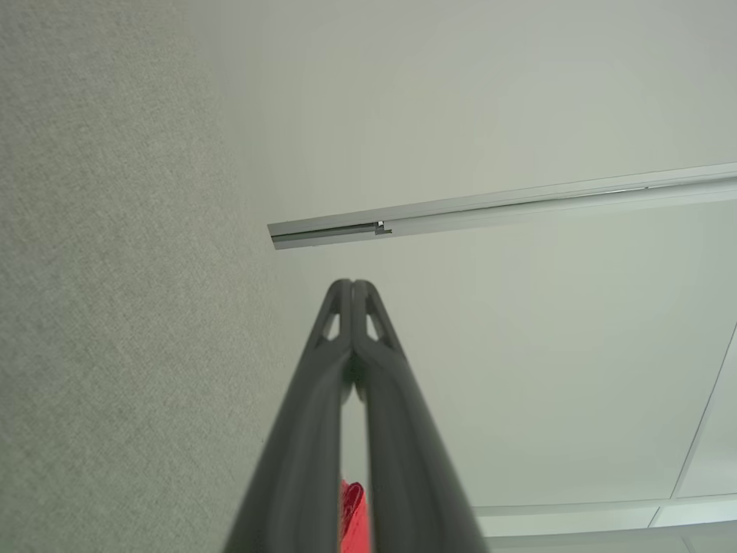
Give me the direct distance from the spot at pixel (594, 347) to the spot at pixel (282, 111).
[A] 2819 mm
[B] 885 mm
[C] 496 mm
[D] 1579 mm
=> B
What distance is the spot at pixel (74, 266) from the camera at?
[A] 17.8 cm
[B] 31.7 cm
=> A
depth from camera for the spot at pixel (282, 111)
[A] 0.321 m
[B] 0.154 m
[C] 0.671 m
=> C
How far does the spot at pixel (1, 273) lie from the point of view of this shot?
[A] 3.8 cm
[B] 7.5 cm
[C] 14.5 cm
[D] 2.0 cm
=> C
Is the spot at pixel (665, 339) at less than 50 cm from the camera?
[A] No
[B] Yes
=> A
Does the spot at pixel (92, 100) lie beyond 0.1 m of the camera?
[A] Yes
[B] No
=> A
